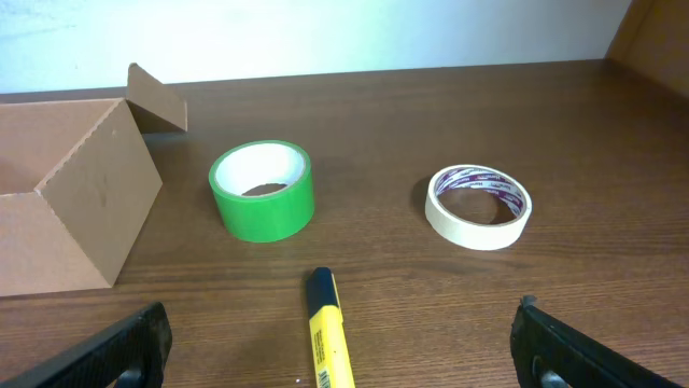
(1) Using pixel coordinates with the origin at the top-left corner, does the white roll at (484, 237) have a larger x value than the green tape roll at (264, 217)?
[a] yes
[b] no
Solution: a
(2) Imagine wiping the image blank with a sideways stroke beginning at the left border. Does the white roll at (484, 237) vanish ahead of the centre point?
[a] yes
[b] no
Solution: b
